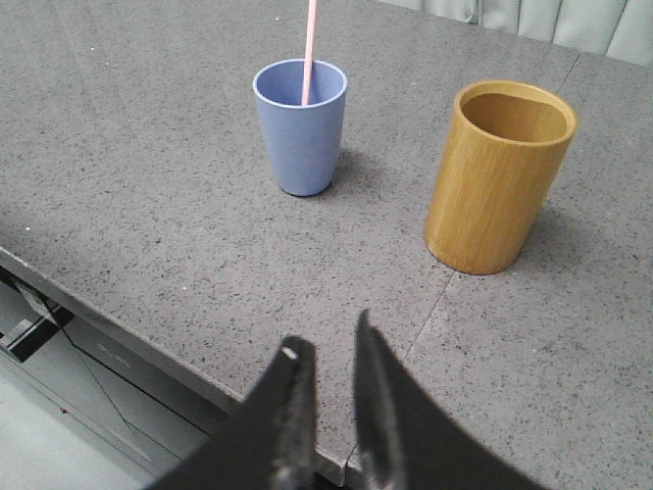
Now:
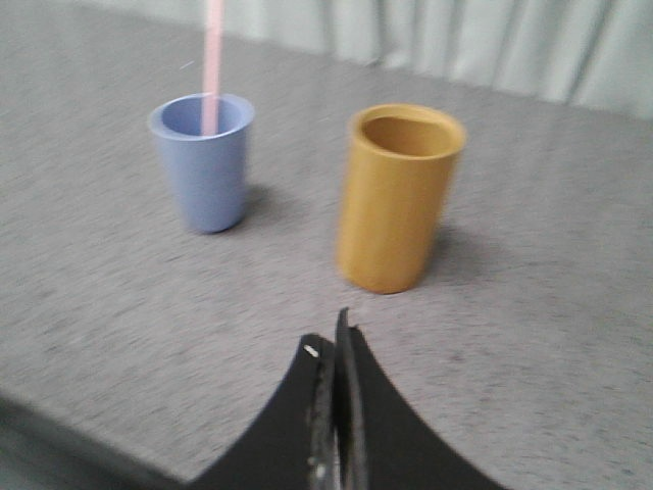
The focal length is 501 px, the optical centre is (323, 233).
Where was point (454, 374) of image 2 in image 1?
[544, 363]
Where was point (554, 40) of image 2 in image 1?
out of view
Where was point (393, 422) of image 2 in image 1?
on the gripper
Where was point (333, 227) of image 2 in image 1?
[423, 199]
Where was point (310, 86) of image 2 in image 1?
[405, 44]
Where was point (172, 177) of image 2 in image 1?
[272, 141]
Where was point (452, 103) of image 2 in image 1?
[558, 70]
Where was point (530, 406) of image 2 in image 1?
[622, 405]
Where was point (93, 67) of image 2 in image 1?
[189, 17]
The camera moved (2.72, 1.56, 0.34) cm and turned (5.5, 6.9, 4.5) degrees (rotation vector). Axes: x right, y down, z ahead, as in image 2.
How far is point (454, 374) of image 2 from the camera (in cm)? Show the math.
Same point in image 1: (544, 363)
Lens distortion: small
Without the rotation = (544, 363) rotated by (-5.5, -6.9, -4.5) degrees = (491, 393)
Parallax in x = 491 - 454 = 37 px
Pixels from centre = 491 - 323 = 168 px
Depth = (focal length * move right - pixels from centre * move ahead) / parallax = (501 * 2.72 - 168 * 0.34) / 37 = (1362.72 - 57.12) / 37 = 1305.6 / 37 = 35.3 cm
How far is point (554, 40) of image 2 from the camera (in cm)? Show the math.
Same point in image 1: out of view, so can't triangulate
Estimated depth ~ 67.6 cm
